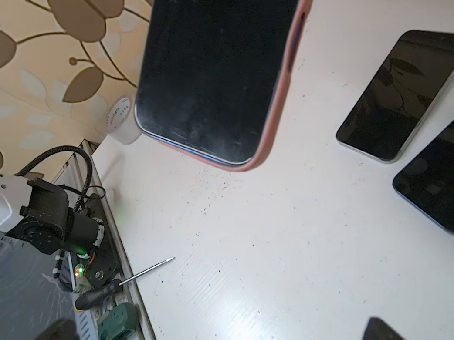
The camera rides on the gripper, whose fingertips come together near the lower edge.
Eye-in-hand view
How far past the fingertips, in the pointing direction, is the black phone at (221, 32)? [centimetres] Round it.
Around 7 cm to go.
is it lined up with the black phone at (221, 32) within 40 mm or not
No
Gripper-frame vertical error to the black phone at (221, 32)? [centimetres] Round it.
You'd move 8 cm up.
